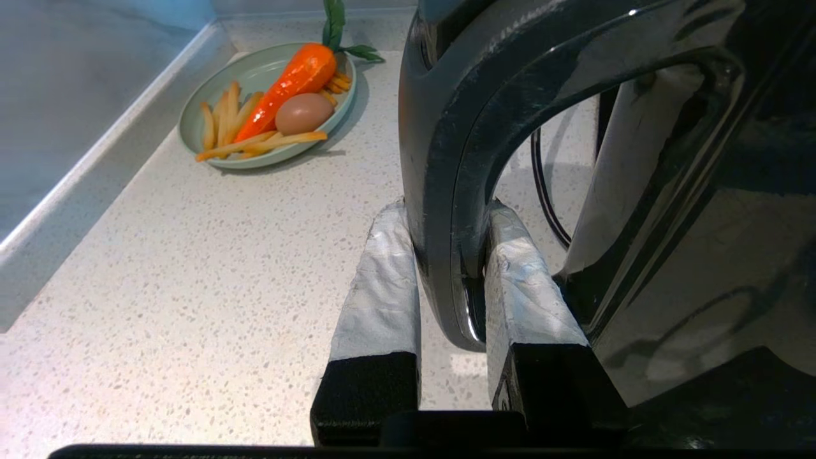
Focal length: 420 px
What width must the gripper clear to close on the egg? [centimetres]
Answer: 3.7 centimetres
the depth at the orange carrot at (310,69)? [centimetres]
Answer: 43.1 centimetres
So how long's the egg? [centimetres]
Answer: 5.6 centimetres
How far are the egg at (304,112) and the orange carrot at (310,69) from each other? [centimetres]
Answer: 6.6 centimetres
